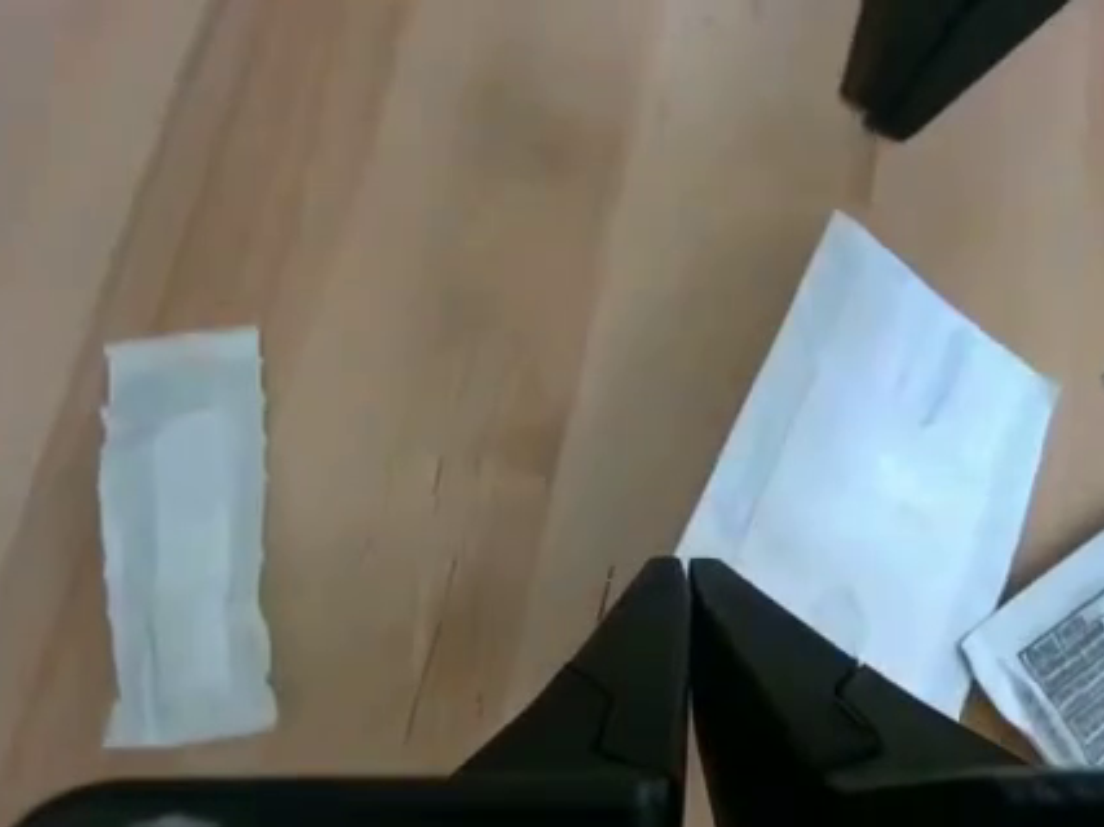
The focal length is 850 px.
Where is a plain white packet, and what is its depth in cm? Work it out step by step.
Pixel: (182, 453)
Endpoints: (179, 336), (191, 739)
Apparent span = √((191 - 179)² + (739 - 336)²) = 403 px
Actual span ≈ 5.9 cm
Distance from the camera = focal length · actual span / apparent span = 850 · 5.9 / 403 = 12.4 cm
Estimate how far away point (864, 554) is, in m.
0.14
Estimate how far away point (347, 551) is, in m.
0.13
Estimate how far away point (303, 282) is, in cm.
13.5
